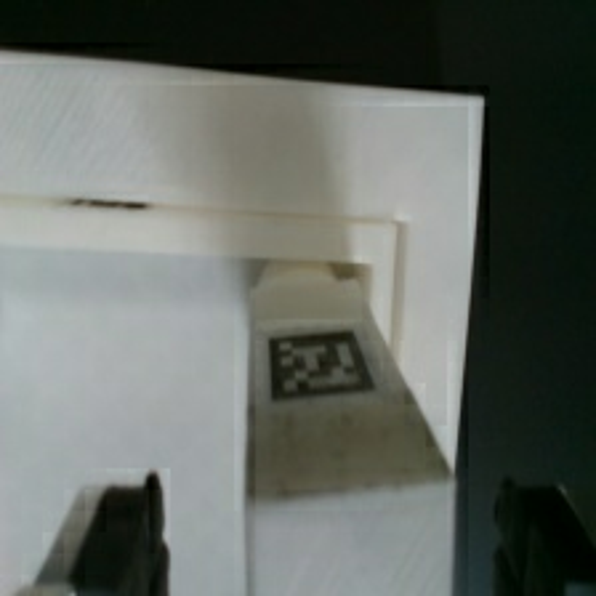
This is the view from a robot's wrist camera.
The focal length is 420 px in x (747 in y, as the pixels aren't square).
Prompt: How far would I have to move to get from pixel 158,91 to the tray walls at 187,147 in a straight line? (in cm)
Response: Around 1.0 cm.

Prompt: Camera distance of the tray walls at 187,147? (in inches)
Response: Looks like 4.4 in.

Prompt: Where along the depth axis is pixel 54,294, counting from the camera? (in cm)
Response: Estimated at 13.9 cm.

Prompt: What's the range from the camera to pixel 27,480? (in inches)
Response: 5.8 in, roughly.

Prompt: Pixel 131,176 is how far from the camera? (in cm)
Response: About 11.1 cm.

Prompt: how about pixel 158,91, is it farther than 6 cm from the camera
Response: yes

